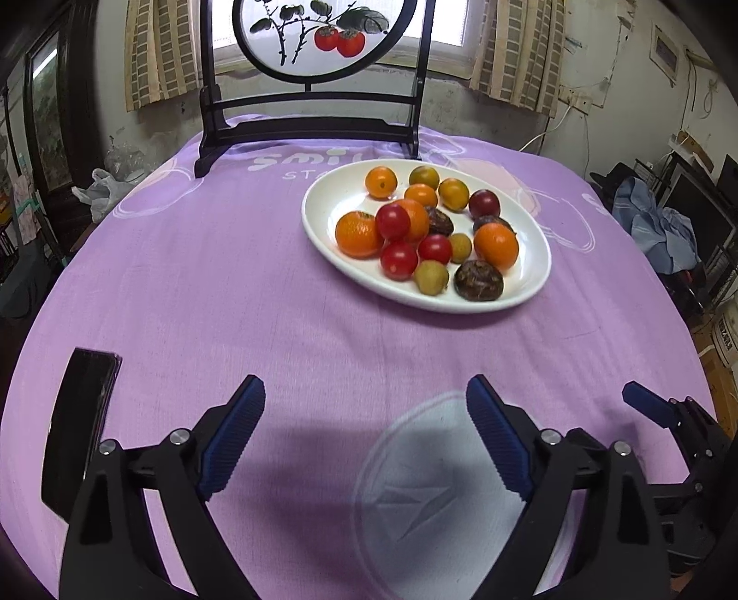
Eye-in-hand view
Prompt: Seen from the wrist camera, is moving the purple cloth at (203, 280) toward the white plate at (339, 192) a move to the right or to the left?
Response: Right.

Prompt: Using the wrist camera's axes, express the position of the red tomato at (398, 259) relative to the white plate at (339, 192) as left/right, up/down and forward/back distances. No need to be exact.
Response: Right: 2 inches; down: 4 inches; back: 3 inches.

Prompt: Is the red tomato at (398, 259) narrower than a width of 0.51 inches? Answer yes or no.
Response: No.

